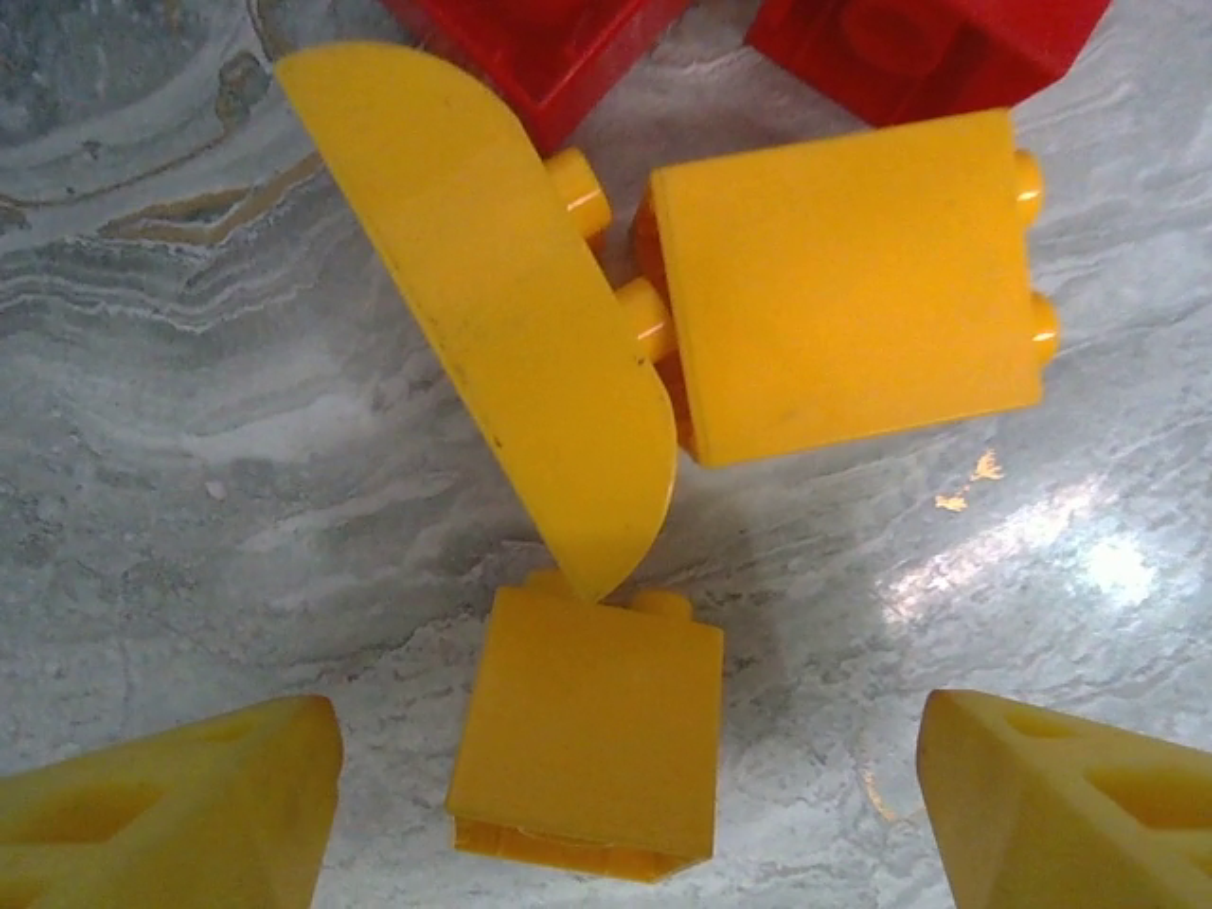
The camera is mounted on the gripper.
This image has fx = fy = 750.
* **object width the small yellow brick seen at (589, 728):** 32mm.
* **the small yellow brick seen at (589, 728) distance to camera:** 95mm.
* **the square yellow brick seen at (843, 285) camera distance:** 78mm.
